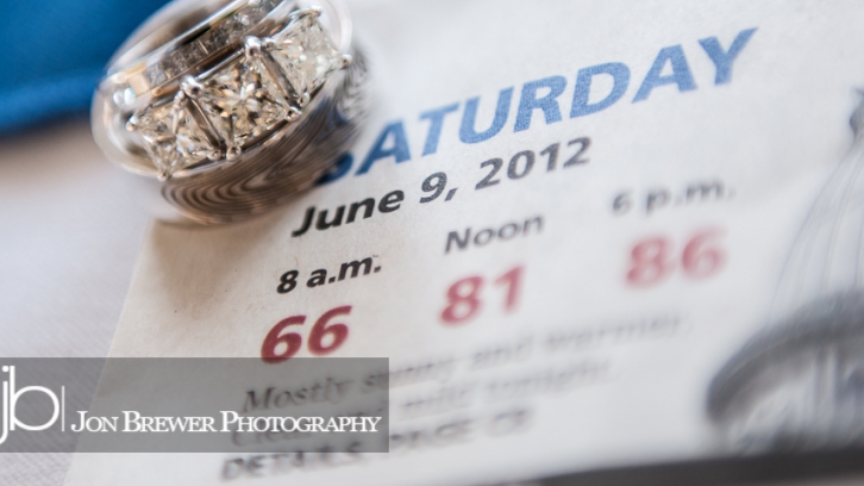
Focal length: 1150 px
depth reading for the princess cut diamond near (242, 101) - 0.083 m
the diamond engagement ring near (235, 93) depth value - 0.083 m
